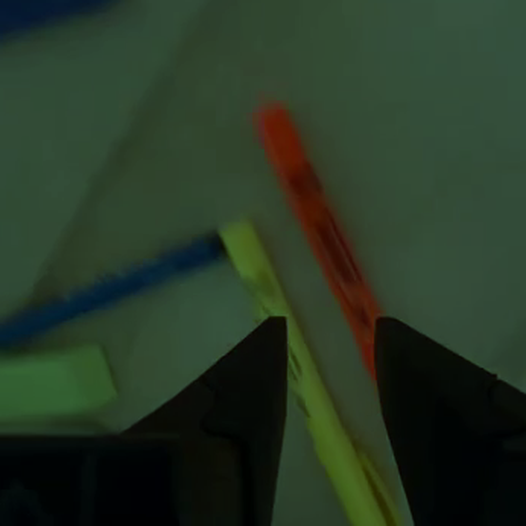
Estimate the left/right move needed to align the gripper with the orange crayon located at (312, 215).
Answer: 0.5 cm left.
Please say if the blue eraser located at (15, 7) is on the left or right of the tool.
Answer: Left.
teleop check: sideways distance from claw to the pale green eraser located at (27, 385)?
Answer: 9.3 cm left.
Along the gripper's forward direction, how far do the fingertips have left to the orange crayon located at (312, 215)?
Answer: 3.0 cm.
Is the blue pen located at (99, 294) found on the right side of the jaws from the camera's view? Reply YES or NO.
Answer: NO.
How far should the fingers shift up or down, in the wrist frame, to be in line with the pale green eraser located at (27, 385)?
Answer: 3.5 cm down.
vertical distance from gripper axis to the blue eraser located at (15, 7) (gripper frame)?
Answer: 7.1 cm up.
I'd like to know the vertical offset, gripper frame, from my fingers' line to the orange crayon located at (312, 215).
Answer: 2.1 cm up.
